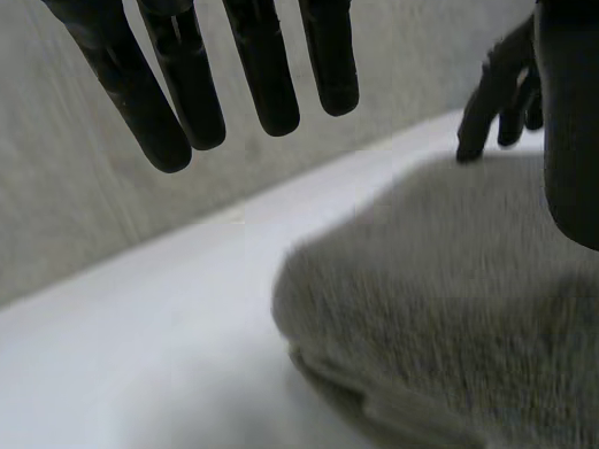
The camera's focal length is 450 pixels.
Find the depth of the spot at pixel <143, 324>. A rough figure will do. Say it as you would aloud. thirty-eight centimetres
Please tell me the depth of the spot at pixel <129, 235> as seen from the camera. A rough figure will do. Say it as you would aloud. sixty-three centimetres
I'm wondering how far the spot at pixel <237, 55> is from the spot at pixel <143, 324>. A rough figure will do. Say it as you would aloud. forty-five centimetres
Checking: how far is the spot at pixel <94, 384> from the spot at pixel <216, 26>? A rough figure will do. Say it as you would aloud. fifty-three centimetres
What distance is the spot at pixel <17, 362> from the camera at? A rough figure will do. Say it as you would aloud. thirty-eight centimetres
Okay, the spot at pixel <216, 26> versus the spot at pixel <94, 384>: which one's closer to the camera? the spot at pixel <94, 384>
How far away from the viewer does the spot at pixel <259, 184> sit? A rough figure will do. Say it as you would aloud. seventy-two centimetres
